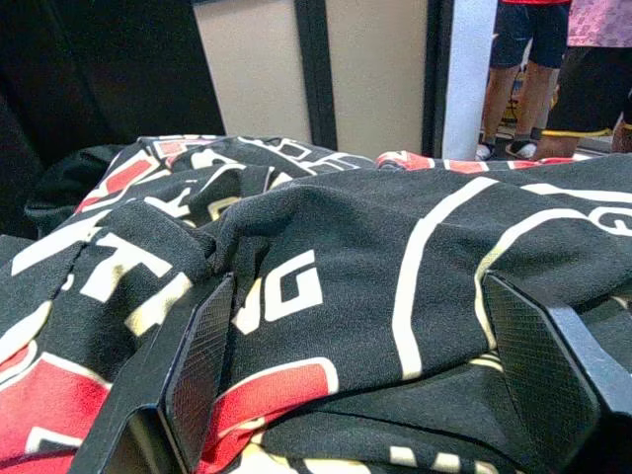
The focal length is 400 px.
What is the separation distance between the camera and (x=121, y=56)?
25.5 centimetres

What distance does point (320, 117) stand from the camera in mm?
753

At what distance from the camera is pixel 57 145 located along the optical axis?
242mm

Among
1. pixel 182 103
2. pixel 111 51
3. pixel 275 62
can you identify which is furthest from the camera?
pixel 275 62

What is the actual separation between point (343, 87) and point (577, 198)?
2.239 feet

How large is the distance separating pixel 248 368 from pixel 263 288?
0.074 ft

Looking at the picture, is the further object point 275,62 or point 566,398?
point 275,62

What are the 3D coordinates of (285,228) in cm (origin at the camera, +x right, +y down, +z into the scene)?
(-0.9, -0.1, 11.6)

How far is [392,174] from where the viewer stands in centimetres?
13.3

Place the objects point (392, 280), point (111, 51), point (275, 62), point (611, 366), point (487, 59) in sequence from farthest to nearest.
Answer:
point (487, 59) > point (275, 62) > point (111, 51) > point (392, 280) > point (611, 366)

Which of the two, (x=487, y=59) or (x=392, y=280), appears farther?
(x=487, y=59)

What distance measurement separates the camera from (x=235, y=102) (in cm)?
63.5

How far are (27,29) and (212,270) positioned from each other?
0.211 metres

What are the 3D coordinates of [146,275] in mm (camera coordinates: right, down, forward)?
(-43, 10, 99)

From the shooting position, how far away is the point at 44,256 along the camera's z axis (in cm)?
9.6

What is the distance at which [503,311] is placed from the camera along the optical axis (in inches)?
3.80

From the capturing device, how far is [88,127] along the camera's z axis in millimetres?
253

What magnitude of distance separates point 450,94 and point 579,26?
1.111ft

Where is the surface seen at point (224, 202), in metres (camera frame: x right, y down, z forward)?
(-0.035, -0.012, 0.153)

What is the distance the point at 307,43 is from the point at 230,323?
674mm

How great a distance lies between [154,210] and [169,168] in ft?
0.299

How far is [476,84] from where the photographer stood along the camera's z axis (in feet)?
3.119
